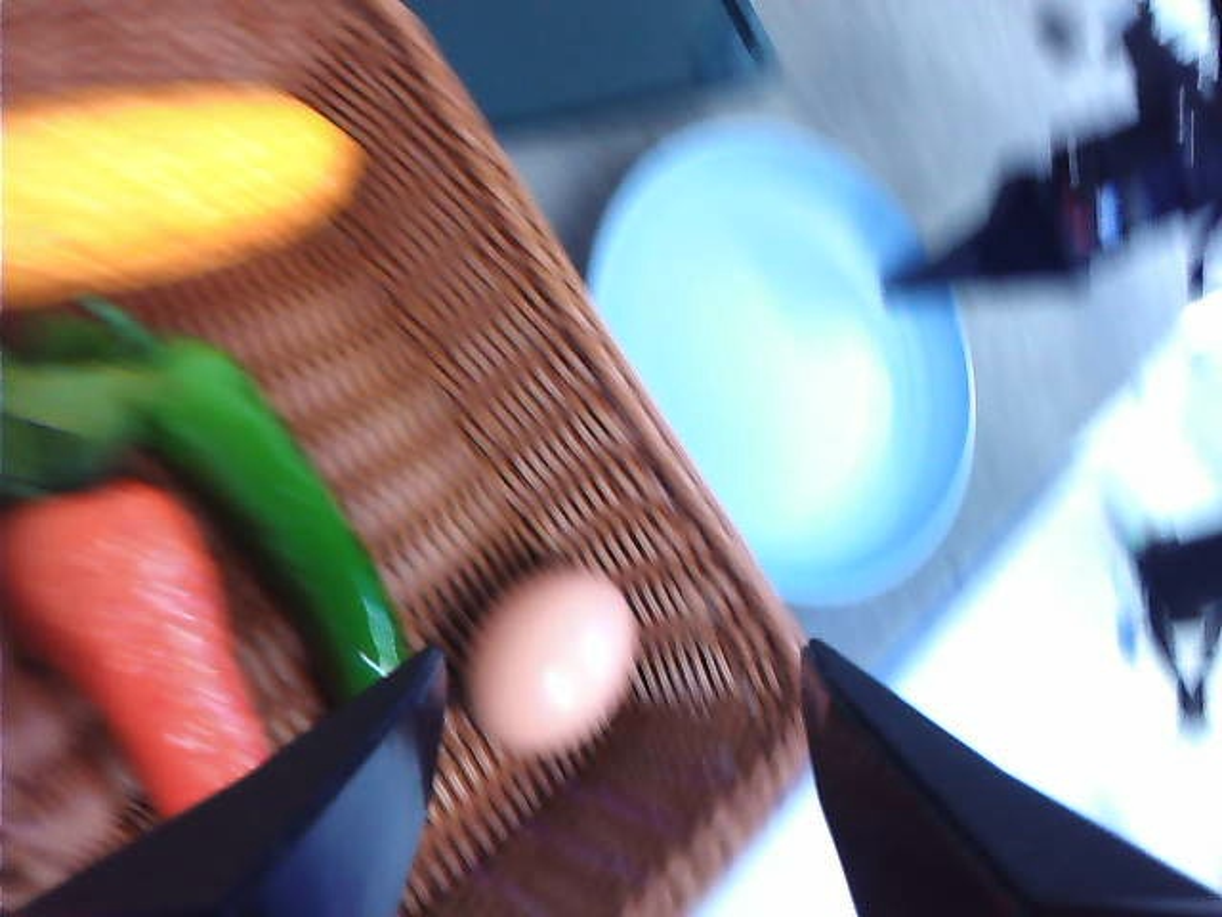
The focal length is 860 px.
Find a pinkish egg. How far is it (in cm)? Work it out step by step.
Position in the image: (556, 660)
Endpoints: (483, 732), (621, 594)
Size in the image = √((621 - 483)² + (732 - 594)²) = 195 px
Real size ≈ 5.7 cm
Depth = focal length · real size / size in the image = 860 · 5.7 / 195 = 25.1 cm
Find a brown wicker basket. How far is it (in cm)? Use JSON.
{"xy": [518, 423], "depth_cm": 28.9}
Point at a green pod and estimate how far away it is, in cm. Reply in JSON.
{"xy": [270, 497], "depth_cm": 22.4}
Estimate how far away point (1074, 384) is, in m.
0.549
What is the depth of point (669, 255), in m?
0.389
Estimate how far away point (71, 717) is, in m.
0.197
